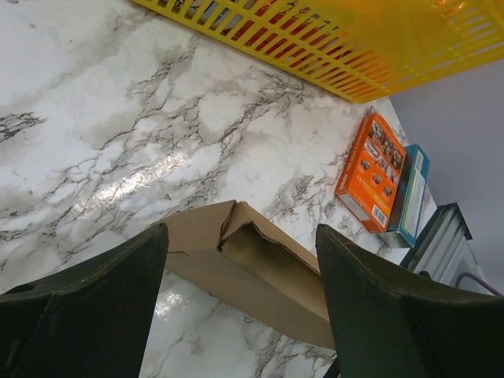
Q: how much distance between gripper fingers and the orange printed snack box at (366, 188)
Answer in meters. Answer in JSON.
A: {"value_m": 0.343}
